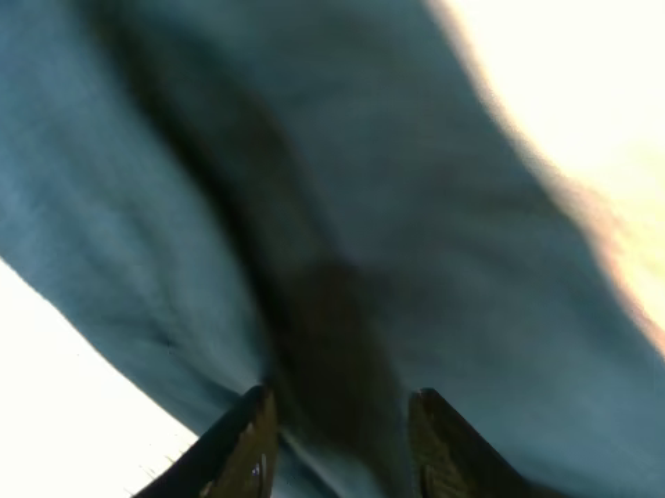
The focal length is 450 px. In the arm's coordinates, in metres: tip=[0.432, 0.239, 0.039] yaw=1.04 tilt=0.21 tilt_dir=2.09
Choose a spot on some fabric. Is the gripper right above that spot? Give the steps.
Fabric: pixel (232, 166)
Going straight down, the gripper lands at: (329, 342)
Offset right in the picture ≈ -0.025 m
Offset up in the picture ≈ 0.049 m
Picture right, in the arm's axes = (cos(yaw), sin(yaw)) = (cos(1.04), sin(1.04)) = (0.506, 0.862)
Picture up, in the arm's axes = (-sin(yaw), cos(yaw)) = (-0.862, 0.506)
Move = offset right · picture right + offset up · picture up = -0.025 · (0.506, 0.862) + 0.049 · (-0.862, 0.506) = (-0.055, 0.003) m
Target = tip + move = (0.432, 0.239) + (-0.055, 0.003) = (0.377, 0.242) m
Length of the move = √((-0.055)² + 0.003²) = 0.055 m
Lined up (within 0.02 m)? 0.055 ≥ 0.02, so no
